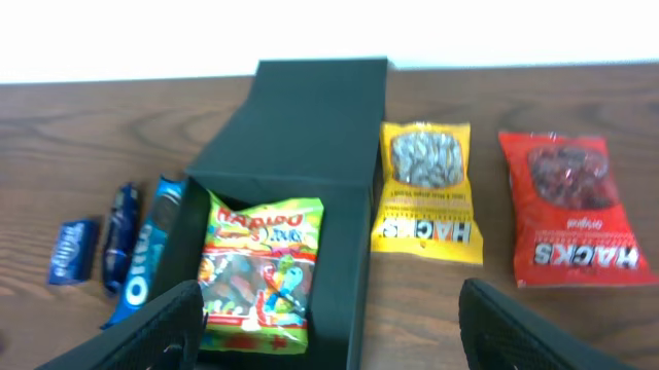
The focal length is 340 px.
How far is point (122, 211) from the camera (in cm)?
41.7
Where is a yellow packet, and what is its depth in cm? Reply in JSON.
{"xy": [426, 227], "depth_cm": 35.0}
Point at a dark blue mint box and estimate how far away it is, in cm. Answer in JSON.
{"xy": [72, 260], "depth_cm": 40.1}
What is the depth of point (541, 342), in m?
0.060
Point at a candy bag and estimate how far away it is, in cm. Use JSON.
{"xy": [578, 250], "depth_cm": 31.6}
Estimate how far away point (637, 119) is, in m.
0.387
